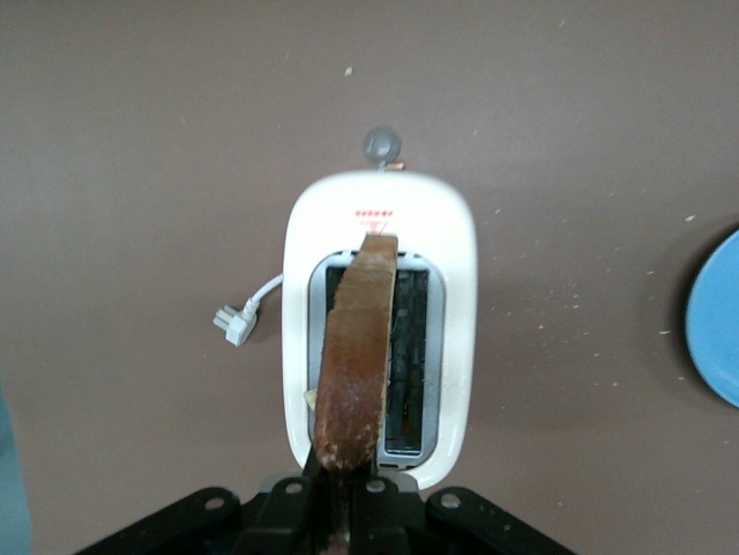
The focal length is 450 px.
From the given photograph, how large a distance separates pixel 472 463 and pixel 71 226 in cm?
49.6

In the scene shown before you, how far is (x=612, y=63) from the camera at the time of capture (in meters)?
0.402

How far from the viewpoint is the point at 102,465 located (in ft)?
1.687

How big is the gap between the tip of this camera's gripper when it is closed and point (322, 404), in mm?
40

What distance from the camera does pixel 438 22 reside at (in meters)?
0.410

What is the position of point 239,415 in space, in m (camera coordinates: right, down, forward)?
(-0.146, 0.145, 0.488)

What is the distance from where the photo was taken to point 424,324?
0.297 m

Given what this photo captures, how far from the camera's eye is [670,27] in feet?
1.290

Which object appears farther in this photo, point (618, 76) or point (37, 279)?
point (37, 279)

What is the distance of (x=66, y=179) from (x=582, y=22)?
530 millimetres

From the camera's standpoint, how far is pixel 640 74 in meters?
0.401

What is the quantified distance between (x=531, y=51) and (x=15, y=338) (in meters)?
0.619

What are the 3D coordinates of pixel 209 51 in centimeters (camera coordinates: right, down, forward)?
(-15.9, -22.5, 43.2)

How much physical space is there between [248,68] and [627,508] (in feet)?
1.934

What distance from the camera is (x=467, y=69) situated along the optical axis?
0.414 m

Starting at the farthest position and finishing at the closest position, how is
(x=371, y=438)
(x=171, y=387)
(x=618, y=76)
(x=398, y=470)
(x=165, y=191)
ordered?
1. (x=171, y=387)
2. (x=165, y=191)
3. (x=618, y=76)
4. (x=398, y=470)
5. (x=371, y=438)

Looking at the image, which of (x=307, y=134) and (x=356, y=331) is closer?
(x=356, y=331)

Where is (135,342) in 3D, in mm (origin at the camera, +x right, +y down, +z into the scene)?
(-260, 66, 487)

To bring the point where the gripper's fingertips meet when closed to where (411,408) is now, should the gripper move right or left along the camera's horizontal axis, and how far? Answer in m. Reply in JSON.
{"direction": "right", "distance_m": 0.037}

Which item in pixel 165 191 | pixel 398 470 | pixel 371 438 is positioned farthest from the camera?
pixel 165 191

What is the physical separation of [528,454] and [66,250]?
1.763 feet

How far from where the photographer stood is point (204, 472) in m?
0.503

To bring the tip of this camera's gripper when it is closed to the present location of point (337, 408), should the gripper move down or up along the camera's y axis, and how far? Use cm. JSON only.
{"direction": "up", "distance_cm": 2.5}

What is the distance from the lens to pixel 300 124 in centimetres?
43.5

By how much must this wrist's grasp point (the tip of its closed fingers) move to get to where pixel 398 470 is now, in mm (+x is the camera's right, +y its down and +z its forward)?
(28, 68, 146)

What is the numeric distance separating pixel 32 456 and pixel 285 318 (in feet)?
1.456
